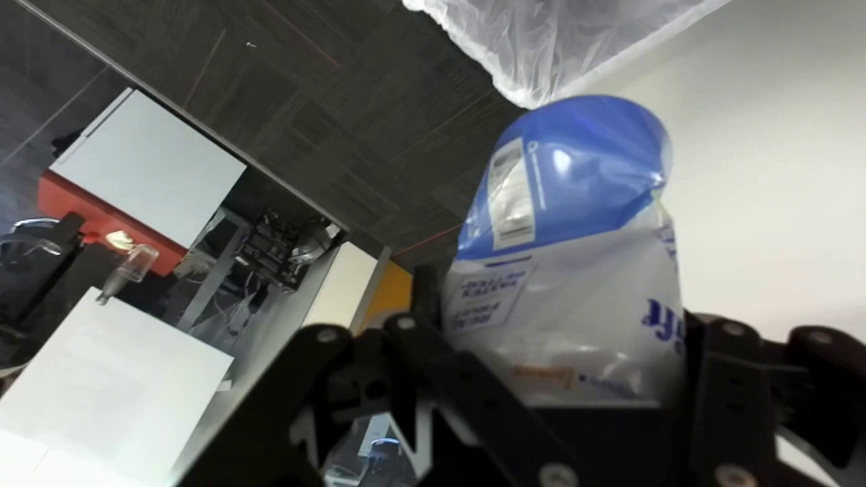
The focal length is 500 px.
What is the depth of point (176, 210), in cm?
217.8
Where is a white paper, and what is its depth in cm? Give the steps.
Location: (106, 400)
Opposite edges: (28, 364), (180, 451)
Size in pixels = √((180 - 28)² + (451 - 364)²) = 175 px
Real size ≈ 80.0 cm
Depth = focal length · real size / size in pixels = 500 · 80.0 / 175 = 228.6 cm
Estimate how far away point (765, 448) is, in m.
0.076
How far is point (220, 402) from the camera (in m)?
2.761
